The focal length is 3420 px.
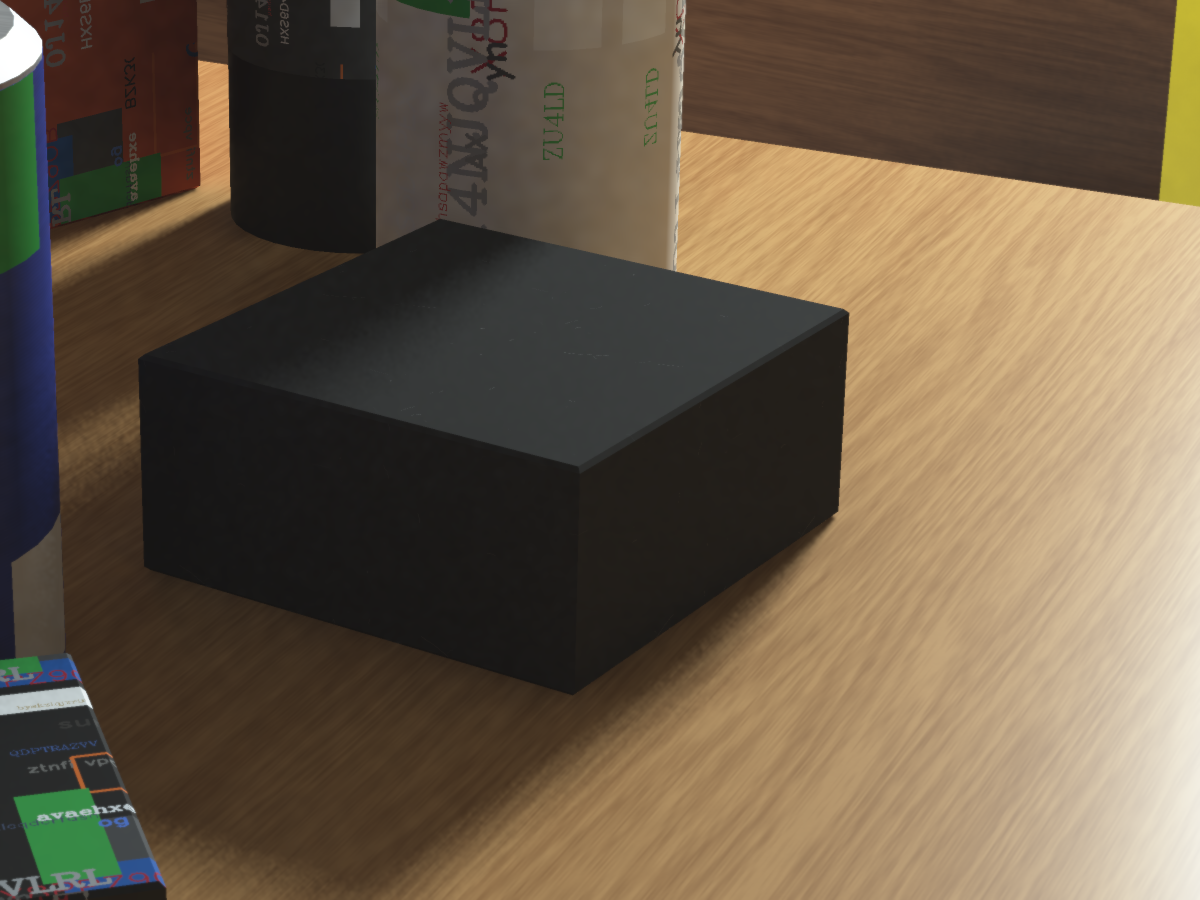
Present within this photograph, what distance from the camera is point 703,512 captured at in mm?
583

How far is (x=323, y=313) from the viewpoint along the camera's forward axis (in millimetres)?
605

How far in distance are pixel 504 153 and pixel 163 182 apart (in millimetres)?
139

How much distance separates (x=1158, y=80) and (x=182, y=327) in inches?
111.78

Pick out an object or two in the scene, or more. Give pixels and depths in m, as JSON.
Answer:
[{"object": "box", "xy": [493, 448], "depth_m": 0.550}]

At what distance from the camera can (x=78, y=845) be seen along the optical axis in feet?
1.49

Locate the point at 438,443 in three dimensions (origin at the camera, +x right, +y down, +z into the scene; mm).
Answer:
(-26, -1, 556)

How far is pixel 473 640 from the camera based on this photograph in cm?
56.5

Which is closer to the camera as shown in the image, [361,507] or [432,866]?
[432,866]

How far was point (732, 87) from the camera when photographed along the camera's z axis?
3.74m

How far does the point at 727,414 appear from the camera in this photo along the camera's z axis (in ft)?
1.91

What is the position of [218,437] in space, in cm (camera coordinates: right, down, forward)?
(-6.5, -0.2, 58.1)

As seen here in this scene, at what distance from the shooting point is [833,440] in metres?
0.62

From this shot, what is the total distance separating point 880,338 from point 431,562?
18.1 cm

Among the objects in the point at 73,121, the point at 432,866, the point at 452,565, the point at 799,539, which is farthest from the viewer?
the point at 73,121

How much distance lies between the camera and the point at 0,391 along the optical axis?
0.52 metres

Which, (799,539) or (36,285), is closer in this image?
(36,285)

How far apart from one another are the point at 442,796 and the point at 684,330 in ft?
0.37
